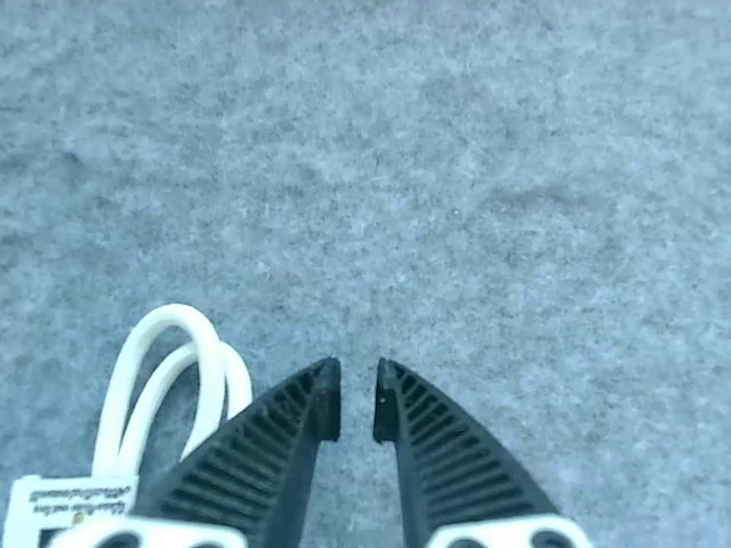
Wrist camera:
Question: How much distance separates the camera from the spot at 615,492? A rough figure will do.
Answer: about 13 cm

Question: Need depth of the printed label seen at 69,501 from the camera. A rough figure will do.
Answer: about 13 cm

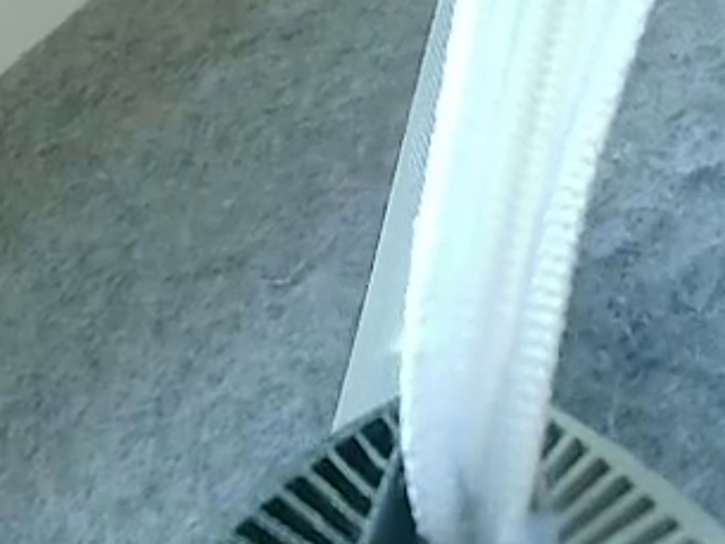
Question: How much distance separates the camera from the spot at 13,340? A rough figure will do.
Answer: about 40 cm

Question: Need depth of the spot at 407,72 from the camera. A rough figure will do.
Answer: about 38 cm

